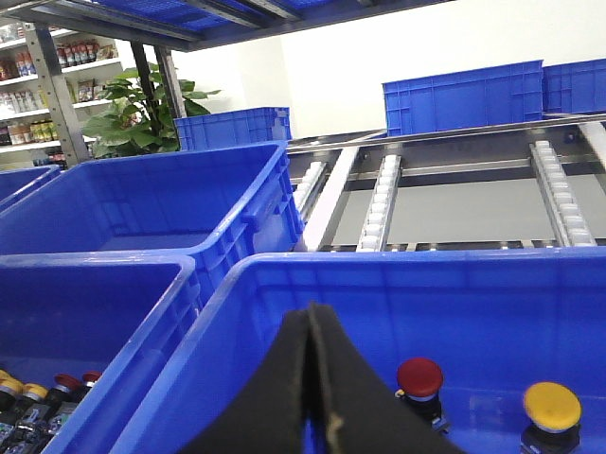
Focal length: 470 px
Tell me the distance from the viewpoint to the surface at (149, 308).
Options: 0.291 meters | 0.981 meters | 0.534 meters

0.534 meters

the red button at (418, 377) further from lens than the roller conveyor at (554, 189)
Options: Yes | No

No

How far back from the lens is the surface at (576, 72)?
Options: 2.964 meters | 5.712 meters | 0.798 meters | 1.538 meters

1.538 meters

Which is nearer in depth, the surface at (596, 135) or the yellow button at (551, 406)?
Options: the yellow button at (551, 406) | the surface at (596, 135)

the yellow button at (551, 406)

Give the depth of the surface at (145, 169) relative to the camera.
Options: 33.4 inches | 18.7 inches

33.4 inches

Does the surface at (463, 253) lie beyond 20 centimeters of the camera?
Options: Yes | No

Yes

